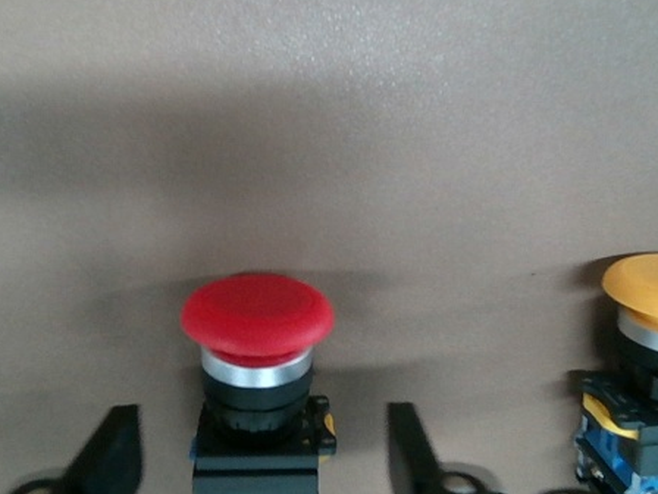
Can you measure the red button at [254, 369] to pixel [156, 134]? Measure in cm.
6.6 cm
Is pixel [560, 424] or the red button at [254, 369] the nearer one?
the red button at [254, 369]
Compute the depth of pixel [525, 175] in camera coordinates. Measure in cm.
16.2 cm
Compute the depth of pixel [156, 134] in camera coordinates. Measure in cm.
14.7 cm
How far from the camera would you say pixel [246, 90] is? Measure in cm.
14.7 cm
